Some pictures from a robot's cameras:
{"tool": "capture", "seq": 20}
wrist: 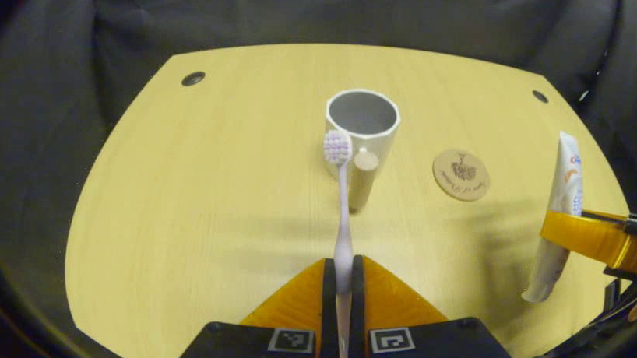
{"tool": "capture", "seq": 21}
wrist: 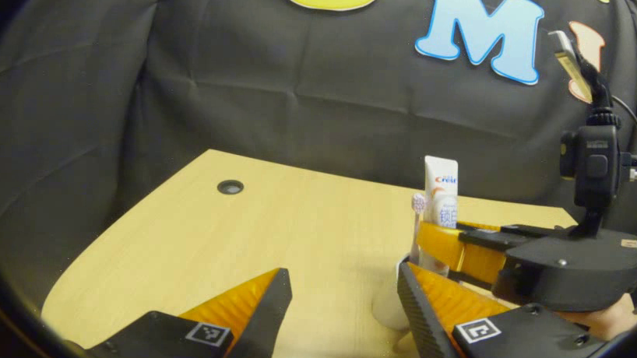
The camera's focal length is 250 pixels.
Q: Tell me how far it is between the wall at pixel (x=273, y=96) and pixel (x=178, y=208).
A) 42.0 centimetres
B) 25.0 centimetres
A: A
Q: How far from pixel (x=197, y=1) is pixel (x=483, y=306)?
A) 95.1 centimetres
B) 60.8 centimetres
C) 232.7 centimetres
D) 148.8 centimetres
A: A
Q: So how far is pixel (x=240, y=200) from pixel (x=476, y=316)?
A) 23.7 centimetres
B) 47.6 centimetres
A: B
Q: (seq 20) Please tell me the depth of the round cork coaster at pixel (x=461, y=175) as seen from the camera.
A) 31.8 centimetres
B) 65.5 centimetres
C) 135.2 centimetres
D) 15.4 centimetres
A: A
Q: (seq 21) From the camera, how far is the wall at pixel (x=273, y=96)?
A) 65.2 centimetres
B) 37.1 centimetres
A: A
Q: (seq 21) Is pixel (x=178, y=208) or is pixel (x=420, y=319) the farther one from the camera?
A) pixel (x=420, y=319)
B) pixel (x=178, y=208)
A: B
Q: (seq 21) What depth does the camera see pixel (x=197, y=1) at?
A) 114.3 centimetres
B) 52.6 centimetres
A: B
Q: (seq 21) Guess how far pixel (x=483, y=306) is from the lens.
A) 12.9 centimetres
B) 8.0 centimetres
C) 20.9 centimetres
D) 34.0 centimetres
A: B
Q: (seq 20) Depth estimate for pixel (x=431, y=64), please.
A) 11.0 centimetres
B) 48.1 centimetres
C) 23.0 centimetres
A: B
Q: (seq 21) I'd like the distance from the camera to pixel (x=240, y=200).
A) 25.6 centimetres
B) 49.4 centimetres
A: B
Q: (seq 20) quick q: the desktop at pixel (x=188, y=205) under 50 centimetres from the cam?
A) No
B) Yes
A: B
